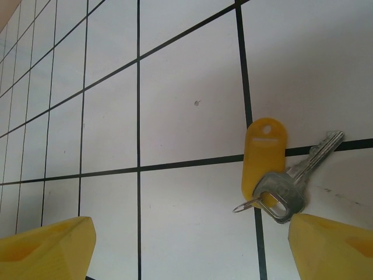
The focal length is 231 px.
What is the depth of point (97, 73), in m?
0.26
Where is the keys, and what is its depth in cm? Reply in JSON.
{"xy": [290, 182], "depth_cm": 11.5}
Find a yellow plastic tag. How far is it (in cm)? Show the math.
Location: (263, 153)
Endpoints: (243, 157), (284, 161)
Apparent size = sqrt((284 - 243)^2 + (161 - 157)^2) = 41 px
True size: about 2.2 cm
Depth = focal length * true size / apparent size = 231 * 2.2 / 41 = 12.4 cm
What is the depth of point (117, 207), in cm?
20.4
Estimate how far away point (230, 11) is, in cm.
15.2
